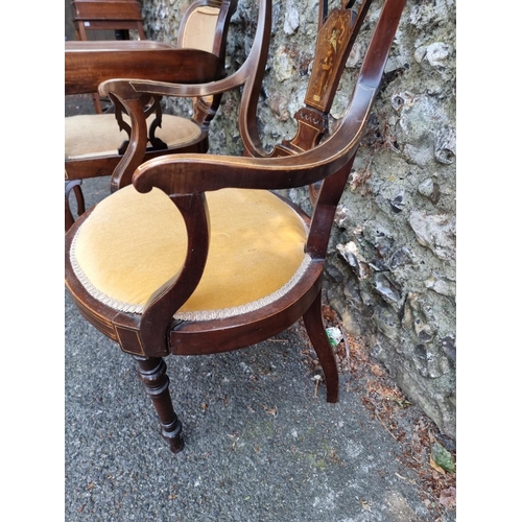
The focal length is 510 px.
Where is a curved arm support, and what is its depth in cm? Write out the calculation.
Location: (184, 278)
Endpoints: (152, 345), (205, 198)
Size in the image = √((205 - 152)² + (345 - 198)²) = 156 px
Real size ≈ 24.1 cm
Depth = focal length · real size / size in the image = 510 · 24.1 / 156 = 78.8 cm
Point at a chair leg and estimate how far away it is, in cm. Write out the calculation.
Location: (323, 348)
Endpoints: (311, 304), (336, 401)
Size in the image = √((336 - 311)² + (401 - 304)²) = 100 px
Real size ≈ 22.5 cm
Depth = focal length · real size / size in the image = 510 · 22.5 / 100 = 114.8 cm
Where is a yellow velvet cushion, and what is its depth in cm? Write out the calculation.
Location: (161, 246)
Endpoints: (71, 251), (303, 251)
Size in the image = 303 - 71 = 232 px
Real size ≈ 43.6 cm
Depth = focal length · real size / size in the image = 510 · 43.6 / 232 = 95.8 cm
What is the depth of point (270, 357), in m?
1.362
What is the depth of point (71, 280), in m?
0.954
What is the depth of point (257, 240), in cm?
99.0
